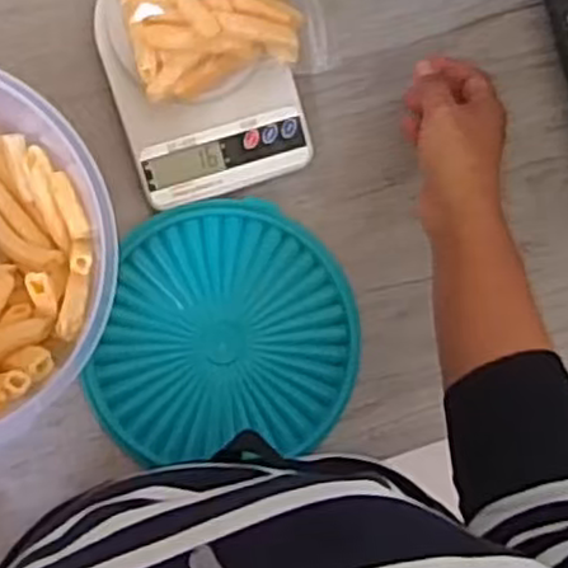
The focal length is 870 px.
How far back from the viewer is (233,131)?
0.65m

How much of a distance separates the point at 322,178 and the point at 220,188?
0.277ft

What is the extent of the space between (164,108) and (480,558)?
42.4 centimetres

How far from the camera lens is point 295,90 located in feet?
2.17

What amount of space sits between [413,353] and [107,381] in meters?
0.25

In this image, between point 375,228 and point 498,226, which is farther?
point 375,228

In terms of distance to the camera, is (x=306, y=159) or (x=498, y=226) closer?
(x=498, y=226)

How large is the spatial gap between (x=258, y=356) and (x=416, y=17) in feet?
0.96

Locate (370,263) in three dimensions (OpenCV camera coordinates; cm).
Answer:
(6.8, -1.5, 70.5)

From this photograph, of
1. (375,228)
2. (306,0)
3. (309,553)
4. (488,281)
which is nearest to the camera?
(309,553)

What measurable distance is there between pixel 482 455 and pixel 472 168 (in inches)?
7.02

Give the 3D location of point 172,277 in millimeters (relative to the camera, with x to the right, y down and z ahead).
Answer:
(-84, -4, 652)

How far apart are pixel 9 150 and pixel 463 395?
1.046 feet

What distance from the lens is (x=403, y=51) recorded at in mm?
697

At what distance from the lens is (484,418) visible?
21.37 inches

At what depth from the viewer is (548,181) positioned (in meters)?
0.72

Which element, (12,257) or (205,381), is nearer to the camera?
(12,257)

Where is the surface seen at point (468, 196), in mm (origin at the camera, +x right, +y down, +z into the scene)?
(114, -54, 558)

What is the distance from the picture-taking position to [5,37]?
0.65m

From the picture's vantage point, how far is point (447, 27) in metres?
0.71

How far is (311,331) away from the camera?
673mm

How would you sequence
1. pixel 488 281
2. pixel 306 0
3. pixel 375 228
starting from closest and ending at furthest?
pixel 488 281, pixel 306 0, pixel 375 228

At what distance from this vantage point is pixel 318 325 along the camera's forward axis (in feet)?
2.21
